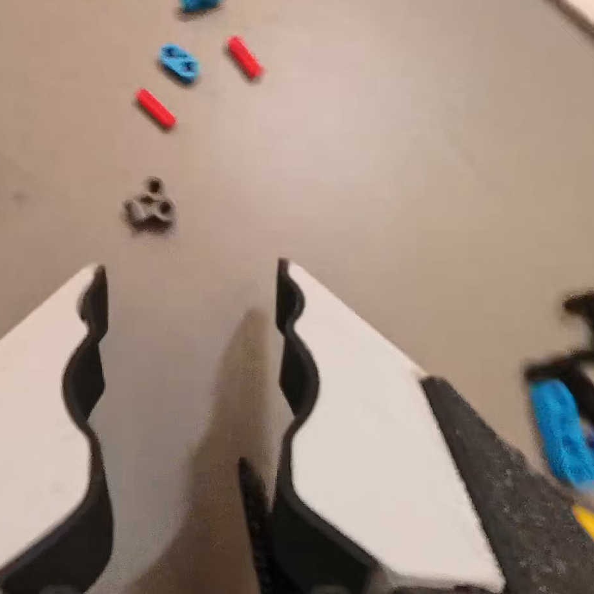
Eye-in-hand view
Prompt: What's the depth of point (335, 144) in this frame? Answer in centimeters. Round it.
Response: 19

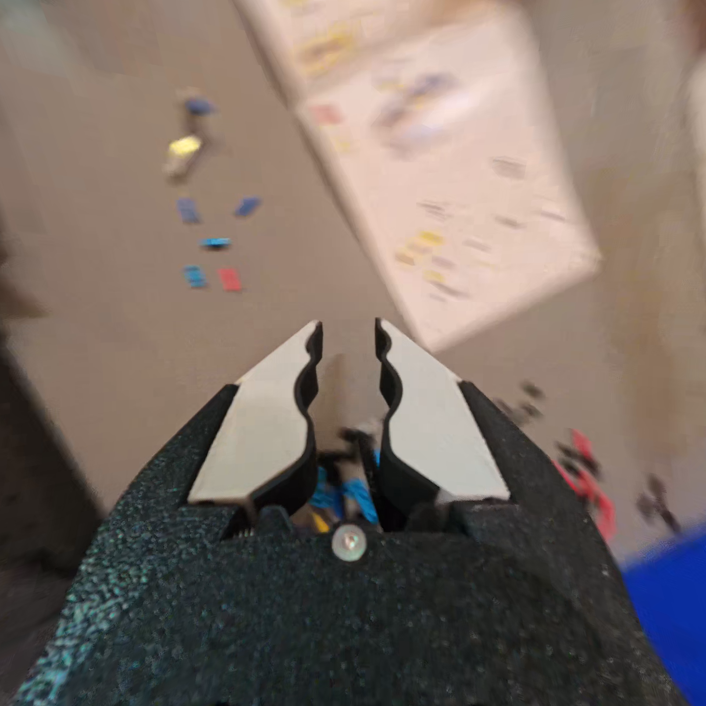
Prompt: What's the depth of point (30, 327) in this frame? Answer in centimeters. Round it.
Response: 21

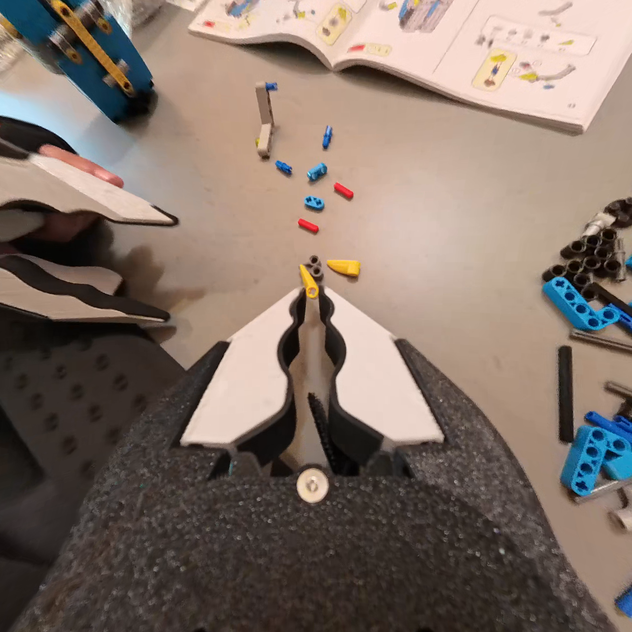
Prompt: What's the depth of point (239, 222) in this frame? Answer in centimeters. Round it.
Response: 20

